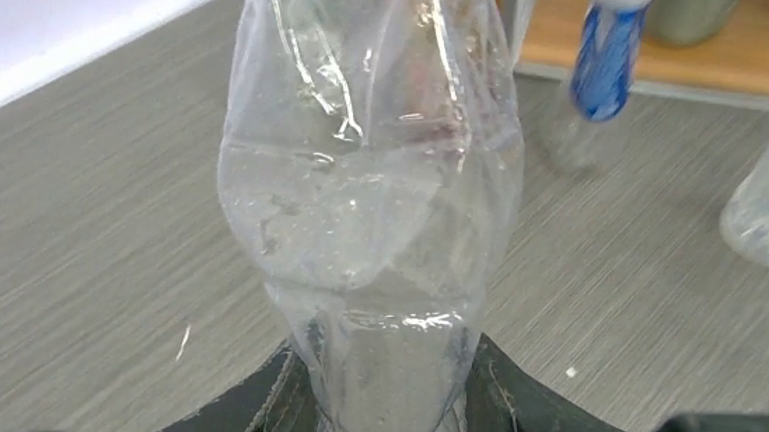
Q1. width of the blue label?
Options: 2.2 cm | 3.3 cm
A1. 3.3 cm

